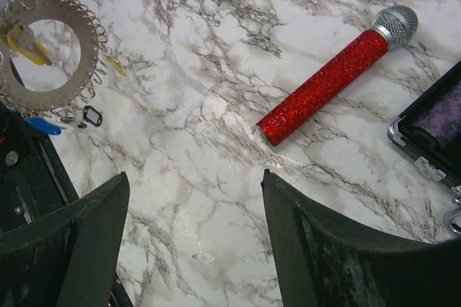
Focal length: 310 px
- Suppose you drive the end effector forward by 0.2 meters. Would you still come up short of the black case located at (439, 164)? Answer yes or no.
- no
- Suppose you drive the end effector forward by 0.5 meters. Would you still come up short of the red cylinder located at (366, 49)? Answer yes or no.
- no
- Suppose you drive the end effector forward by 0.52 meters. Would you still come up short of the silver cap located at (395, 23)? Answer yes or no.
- no
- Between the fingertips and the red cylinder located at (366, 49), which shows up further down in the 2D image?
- the fingertips
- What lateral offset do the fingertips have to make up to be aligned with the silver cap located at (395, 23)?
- right by 9.1 inches
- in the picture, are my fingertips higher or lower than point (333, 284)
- higher
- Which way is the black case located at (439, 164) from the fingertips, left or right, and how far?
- right by 9.5 inches
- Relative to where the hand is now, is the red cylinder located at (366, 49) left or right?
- right
